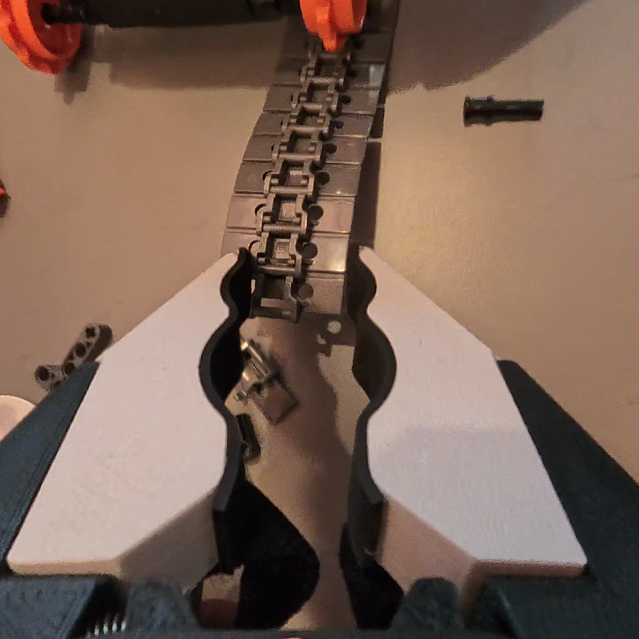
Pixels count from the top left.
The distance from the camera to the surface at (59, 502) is 68 mm.
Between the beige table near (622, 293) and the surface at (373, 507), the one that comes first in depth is the surface at (373, 507).
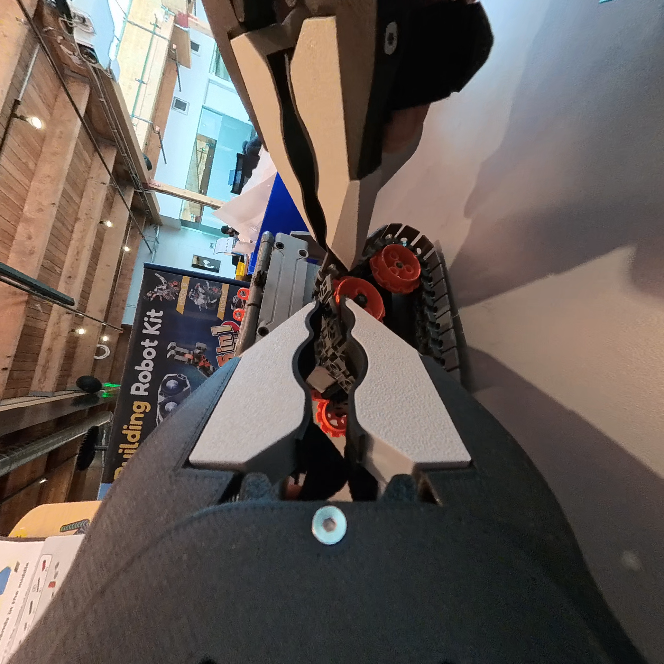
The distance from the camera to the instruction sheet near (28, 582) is 274 mm.
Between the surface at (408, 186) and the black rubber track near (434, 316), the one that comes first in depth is the black rubber track near (434, 316).
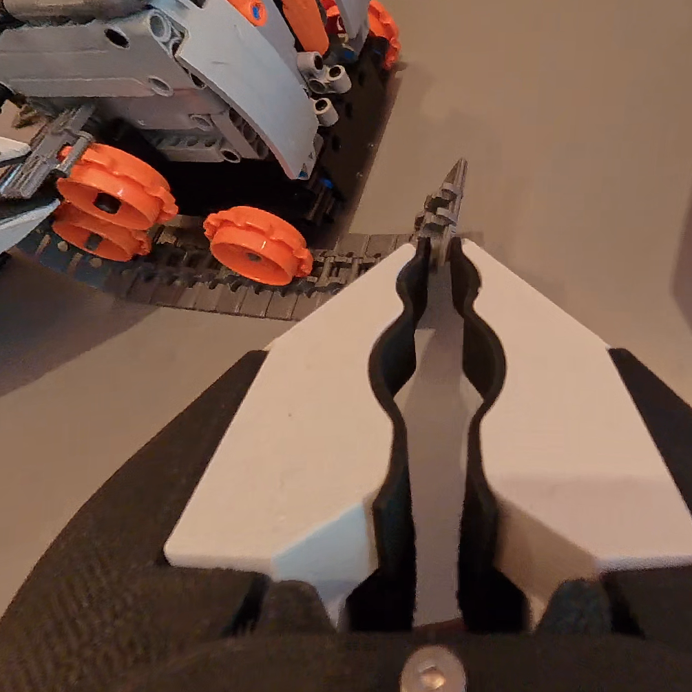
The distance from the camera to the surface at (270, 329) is 225 mm.
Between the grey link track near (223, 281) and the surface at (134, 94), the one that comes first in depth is the surface at (134, 94).
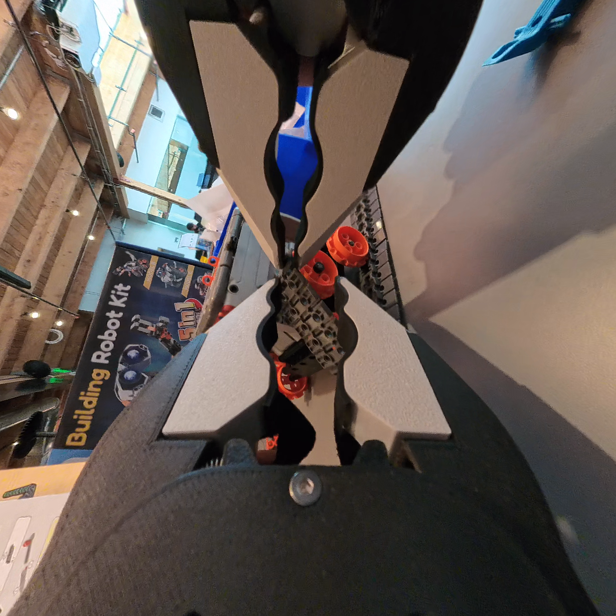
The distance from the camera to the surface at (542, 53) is 134 mm.
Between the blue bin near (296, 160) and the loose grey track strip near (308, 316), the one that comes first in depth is the loose grey track strip.
